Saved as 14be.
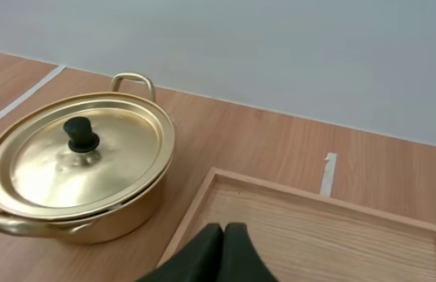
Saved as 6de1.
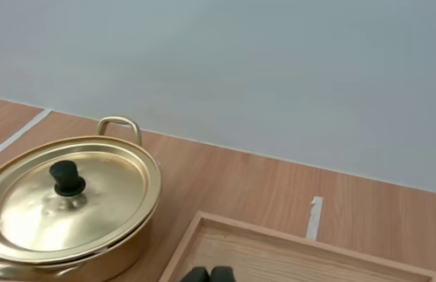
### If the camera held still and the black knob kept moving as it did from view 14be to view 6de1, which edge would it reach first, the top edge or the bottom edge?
the bottom edge

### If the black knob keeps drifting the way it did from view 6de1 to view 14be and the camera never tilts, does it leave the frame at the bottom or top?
top

